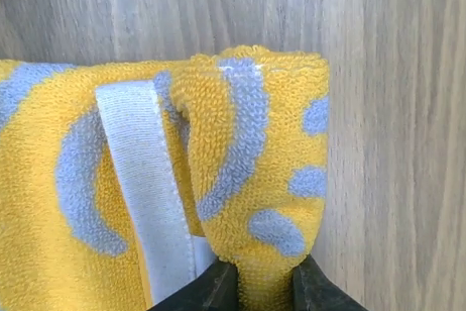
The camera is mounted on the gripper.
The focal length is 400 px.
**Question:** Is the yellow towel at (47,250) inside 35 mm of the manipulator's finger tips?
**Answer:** nope

